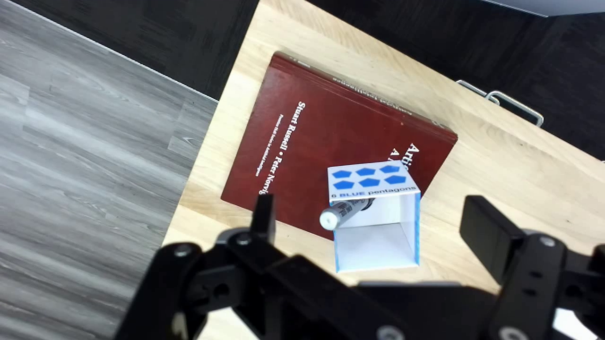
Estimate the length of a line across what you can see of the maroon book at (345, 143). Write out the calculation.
Actual size: about 19.7 cm
Edges: (308, 230), (367, 92)
Size in pixels = sqrt((367 - 308)^2 + (230 - 92)^2) = 150 px
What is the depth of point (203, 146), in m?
0.470
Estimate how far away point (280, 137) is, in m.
0.425
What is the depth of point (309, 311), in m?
0.080
